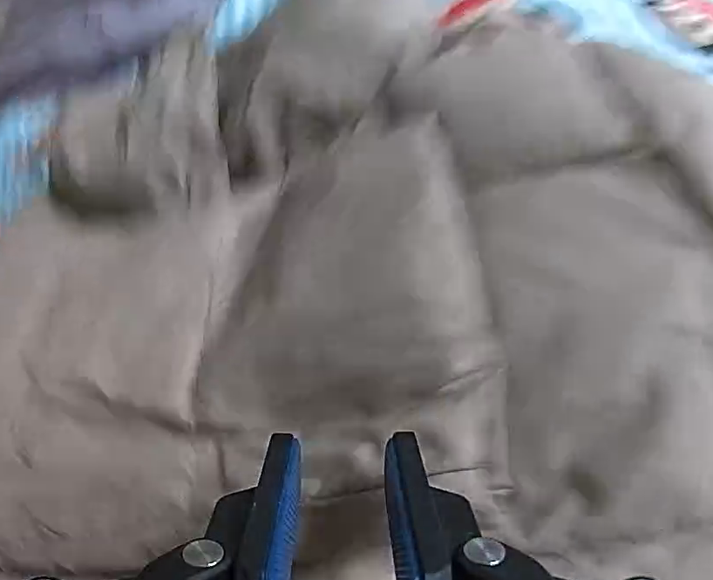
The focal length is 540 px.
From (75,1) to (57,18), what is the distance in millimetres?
32

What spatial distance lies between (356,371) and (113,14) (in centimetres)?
48.8

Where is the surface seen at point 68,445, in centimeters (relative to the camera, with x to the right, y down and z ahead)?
(-11.1, 5.9, 18.0)

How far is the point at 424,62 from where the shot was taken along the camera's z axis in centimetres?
19.5

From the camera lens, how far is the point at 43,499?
0.172 metres

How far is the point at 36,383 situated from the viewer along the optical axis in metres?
0.195

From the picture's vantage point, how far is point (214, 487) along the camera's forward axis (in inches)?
6.23

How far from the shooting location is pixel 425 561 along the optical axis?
0.245 feet

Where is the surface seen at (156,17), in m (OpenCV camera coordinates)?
(-0.171, -0.238, 0.399)

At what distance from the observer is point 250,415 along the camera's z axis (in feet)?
0.539

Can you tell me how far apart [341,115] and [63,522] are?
190mm

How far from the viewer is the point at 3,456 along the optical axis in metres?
0.187

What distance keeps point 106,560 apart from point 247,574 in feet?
0.394

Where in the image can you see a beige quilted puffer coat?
[441, 262]

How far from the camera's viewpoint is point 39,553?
0.162 metres
